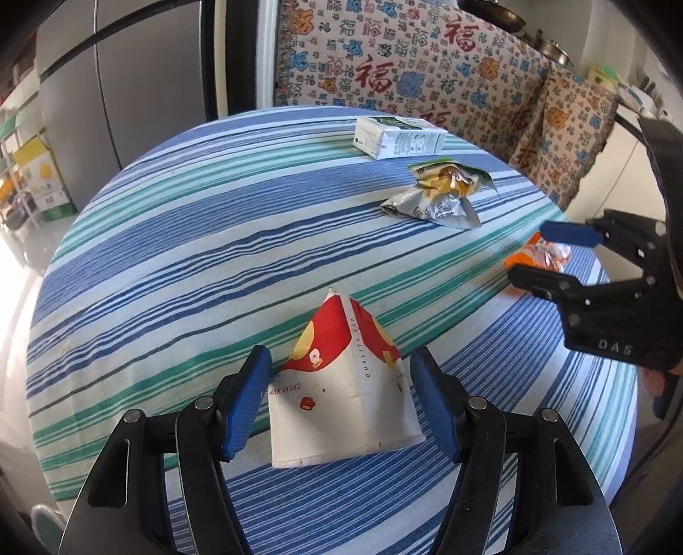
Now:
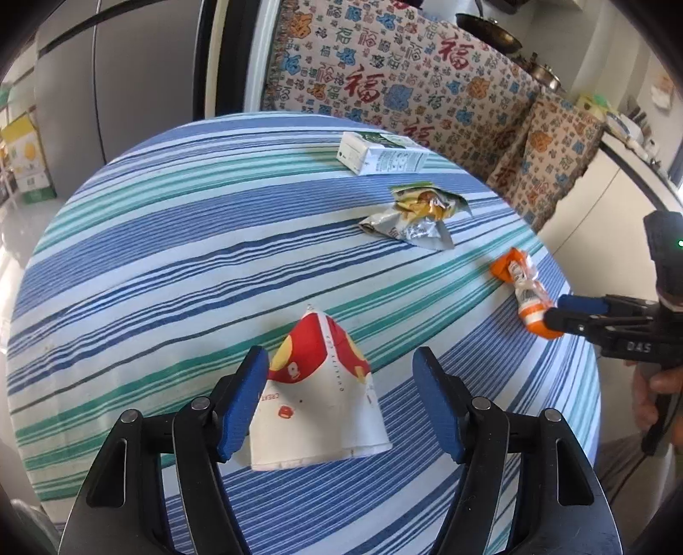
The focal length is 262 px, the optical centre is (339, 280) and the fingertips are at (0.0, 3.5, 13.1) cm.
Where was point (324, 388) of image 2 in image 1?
[349, 375]
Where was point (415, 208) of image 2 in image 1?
[437, 184]
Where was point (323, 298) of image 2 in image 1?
[347, 282]
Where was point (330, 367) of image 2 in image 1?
[354, 351]
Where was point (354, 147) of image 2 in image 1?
[369, 131]
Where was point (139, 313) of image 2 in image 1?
[156, 308]
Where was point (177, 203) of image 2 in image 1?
[192, 199]
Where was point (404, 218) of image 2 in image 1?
[427, 196]
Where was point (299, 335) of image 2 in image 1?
[321, 320]
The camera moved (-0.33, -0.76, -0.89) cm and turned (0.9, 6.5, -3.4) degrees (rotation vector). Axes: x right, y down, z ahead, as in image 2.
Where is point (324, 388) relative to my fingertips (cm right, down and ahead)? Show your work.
Same point in image 1: (349, 375)
Lens distortion: too large to triangulate
Depth by eye ≈ 10.7 cm
Right of the camera ≈ -0.6 cm
Down from the camera ≈ 4.7 cm
From the fingertips = (right, down, depth) - fingertips = (-0.6, 4.7, 10.7) - (0.0, 3.5, 13.1) = (-0.6, 1.2, -2.4) cm
Between the fingers? maybe
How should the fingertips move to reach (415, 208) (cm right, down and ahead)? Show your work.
Same point in image 1: (437, 184)
Lens distortion: too large to triangulate
Depth by eye ≈ 19.2 cm
Right of the camera ≈ 5.9 cm
Down from the camera ≈ -5.6 cm
From the fingertips = (right, down, depth) - fingertips = (5.9, -5.6, 19.2) - (0.0, 3.5, 13.1) = (5.9, -9.1, 6.1) cm
Between the fingers? no
